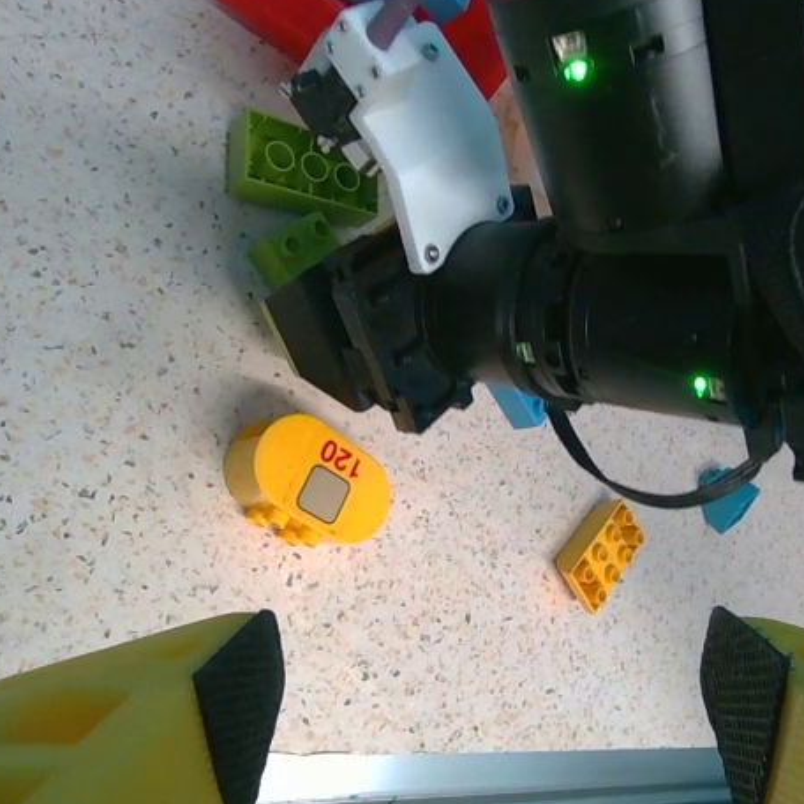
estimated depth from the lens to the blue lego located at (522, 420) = 0.376 m
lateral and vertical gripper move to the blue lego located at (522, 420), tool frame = right: 0.015 m, then down: 0.109 m
